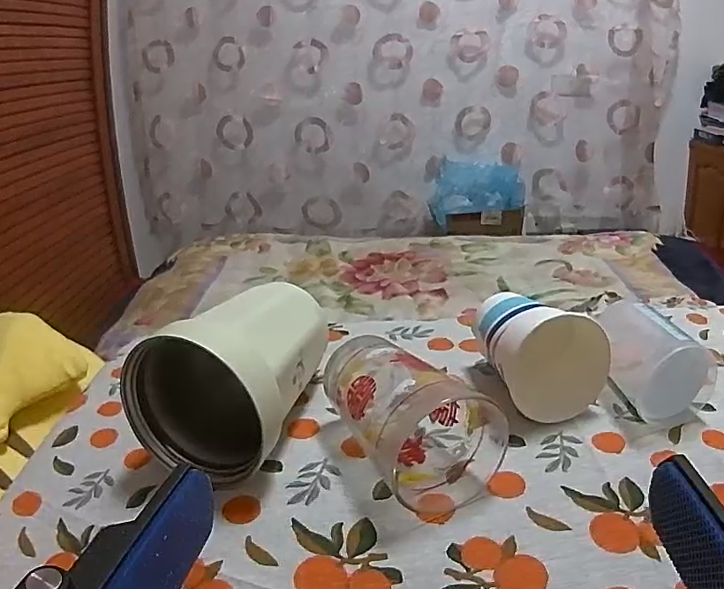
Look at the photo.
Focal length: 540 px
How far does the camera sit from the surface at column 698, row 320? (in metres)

0.414 metres

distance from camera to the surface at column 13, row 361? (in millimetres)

503 millimetres

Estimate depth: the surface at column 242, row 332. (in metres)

0.290 metres

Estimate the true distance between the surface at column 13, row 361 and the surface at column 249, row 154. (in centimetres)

178.5 centimetres

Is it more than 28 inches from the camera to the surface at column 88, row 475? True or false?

False

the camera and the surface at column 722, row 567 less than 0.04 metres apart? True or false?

False

